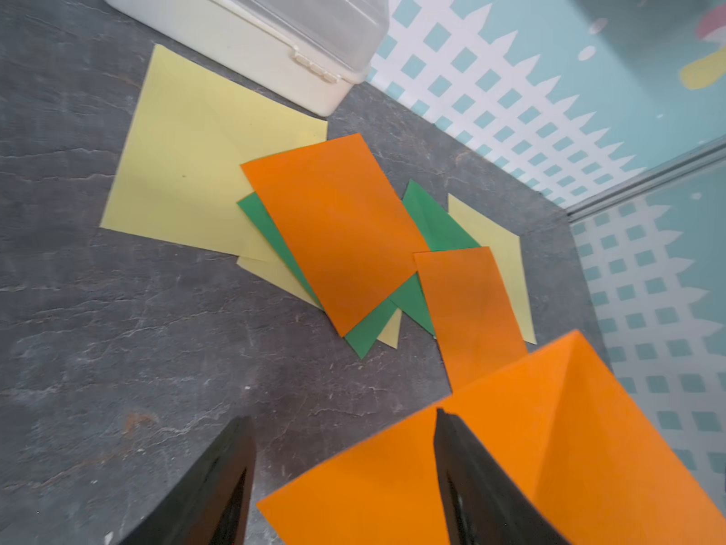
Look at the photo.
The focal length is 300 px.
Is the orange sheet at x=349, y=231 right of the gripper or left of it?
right
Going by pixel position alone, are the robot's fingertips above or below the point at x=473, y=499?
above
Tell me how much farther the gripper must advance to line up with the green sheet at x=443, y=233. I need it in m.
0.358 meters
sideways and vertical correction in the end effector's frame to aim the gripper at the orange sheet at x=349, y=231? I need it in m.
right: 0.011 meters, down: 0.040 meters
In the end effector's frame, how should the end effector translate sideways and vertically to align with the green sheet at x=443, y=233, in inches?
right: 6.0 inches, down: 3.0 inches
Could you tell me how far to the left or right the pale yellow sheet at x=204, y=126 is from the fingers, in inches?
left: 5.2 inches
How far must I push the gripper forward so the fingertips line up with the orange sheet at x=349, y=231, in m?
0.269 meters
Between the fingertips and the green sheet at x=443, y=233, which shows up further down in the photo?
the fingertips
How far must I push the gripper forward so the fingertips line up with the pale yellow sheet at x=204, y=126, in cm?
26.2 centimeters
